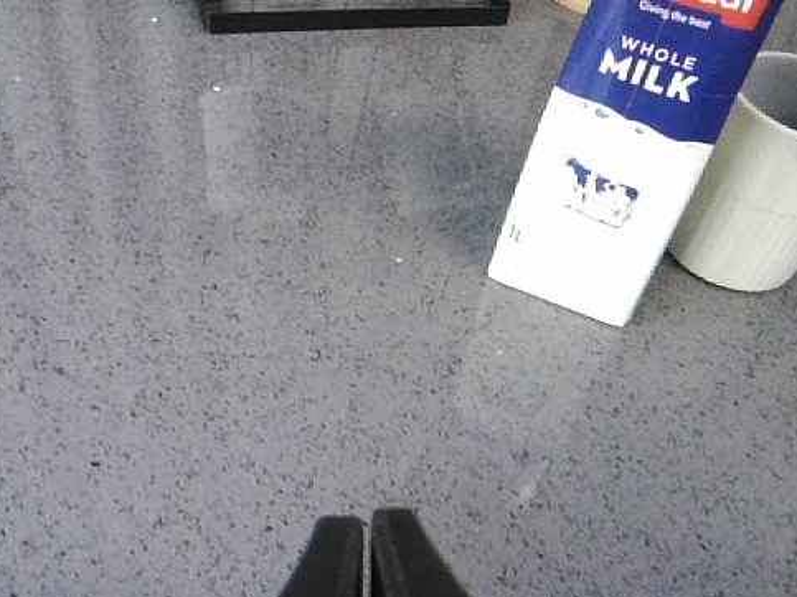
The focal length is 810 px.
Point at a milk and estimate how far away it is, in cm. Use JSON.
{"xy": [631, 164], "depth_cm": 35.2}
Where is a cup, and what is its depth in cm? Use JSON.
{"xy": [787, 169], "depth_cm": 38.0}
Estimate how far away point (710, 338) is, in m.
0.41
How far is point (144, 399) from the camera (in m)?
0.34
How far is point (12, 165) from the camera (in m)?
0.43
